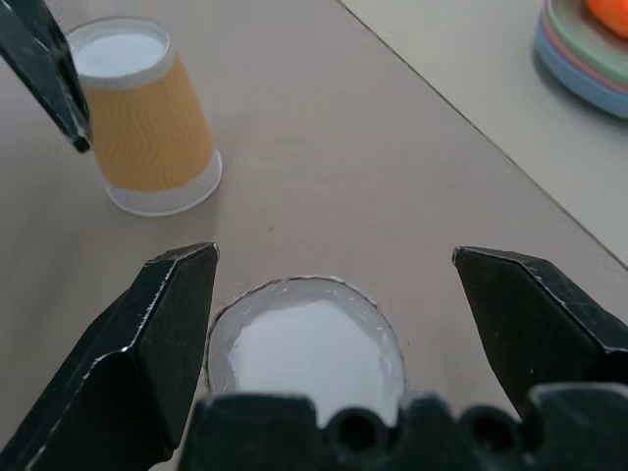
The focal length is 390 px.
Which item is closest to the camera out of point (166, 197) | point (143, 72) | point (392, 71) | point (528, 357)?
point (528, 357)

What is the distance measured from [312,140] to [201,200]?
93 mm

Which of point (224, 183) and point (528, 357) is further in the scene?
point (224, 183)

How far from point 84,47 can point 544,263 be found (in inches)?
8.03

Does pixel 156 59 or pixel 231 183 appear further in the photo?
pixel 231 183

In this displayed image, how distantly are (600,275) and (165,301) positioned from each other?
0.254 metres

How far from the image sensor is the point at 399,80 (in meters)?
0.335

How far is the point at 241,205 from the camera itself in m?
0.243

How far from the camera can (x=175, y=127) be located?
0.648 ft

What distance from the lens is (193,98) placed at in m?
0.207

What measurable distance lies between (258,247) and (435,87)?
0.219 meters

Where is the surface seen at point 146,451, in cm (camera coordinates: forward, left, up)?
(6.3, 2.7, -3.6)

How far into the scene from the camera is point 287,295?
0.123 metres

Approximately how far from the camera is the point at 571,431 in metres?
0.052

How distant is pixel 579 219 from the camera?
0.252m

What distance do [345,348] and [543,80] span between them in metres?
0.344

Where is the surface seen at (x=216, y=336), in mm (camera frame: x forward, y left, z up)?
(107, 26, -28)

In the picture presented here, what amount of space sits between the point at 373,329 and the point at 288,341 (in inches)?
1.03

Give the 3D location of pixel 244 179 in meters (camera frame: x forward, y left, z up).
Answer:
(0.256, 0.042, 0.037)

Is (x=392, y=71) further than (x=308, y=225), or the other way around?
(x=392, y=71)

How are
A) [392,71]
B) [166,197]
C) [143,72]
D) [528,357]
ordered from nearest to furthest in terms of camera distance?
[528,357] → [143,72] → [166,197] → [392,71]

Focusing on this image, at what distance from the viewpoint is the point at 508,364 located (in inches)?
3.09

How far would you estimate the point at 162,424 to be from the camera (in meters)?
0.064
